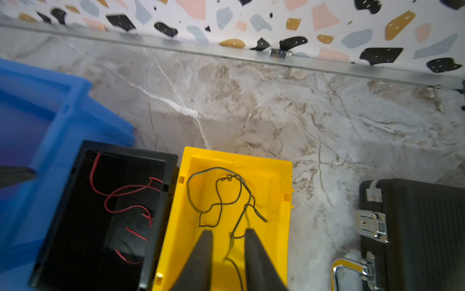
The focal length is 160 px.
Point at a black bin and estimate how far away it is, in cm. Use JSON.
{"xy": [80, 263], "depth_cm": 20.1}
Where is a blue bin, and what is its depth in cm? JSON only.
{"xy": [36, 119], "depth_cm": 25.3}
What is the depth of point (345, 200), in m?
0.231
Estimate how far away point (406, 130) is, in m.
0.252
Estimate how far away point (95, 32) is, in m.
0.356
